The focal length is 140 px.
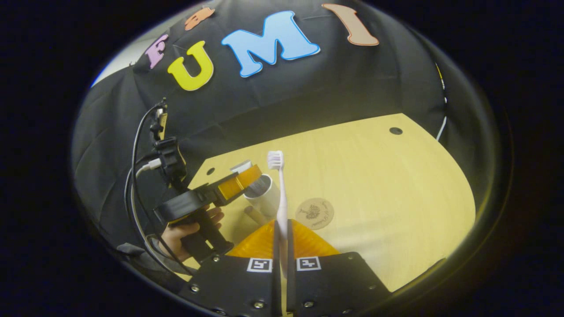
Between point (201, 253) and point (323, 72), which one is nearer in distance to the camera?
point (201, 253)

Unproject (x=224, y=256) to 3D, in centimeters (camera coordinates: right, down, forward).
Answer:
(-3.9, 7.2, 7.0)

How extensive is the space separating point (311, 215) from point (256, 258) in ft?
0.71

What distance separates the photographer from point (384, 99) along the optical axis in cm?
42.1

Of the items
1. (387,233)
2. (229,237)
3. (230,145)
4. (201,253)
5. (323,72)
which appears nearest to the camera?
(201,253)

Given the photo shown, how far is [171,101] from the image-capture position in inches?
23.22

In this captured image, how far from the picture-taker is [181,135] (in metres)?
0.76

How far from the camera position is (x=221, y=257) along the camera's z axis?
6.8 centimetres

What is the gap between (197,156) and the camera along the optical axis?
0.88 metres

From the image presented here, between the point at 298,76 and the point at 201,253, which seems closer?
the point at 201,253

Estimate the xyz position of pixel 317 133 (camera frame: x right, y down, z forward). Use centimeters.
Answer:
(14.9, -13.9, 56.8)

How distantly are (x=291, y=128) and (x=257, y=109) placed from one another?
0.591ft

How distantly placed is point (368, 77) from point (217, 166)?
0.81 m

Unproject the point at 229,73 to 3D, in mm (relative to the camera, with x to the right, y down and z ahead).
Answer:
(-231, -445, 479)

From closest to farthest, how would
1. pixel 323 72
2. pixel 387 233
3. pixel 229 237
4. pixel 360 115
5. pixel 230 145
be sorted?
pixel 387 233 → pixel 229 237 → pixel 323 72 → pixel 360 115 → pixel 230 145

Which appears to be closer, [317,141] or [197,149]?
[317,141]

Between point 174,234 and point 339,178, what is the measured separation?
0.37 m

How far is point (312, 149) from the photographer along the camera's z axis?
49.3 centimetres

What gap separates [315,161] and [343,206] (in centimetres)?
19.9

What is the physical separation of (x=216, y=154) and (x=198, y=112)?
0.32 meters

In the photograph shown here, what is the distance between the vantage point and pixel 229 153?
722 mm

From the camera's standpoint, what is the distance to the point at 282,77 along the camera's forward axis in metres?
0.46

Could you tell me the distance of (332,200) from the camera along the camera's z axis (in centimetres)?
29.7
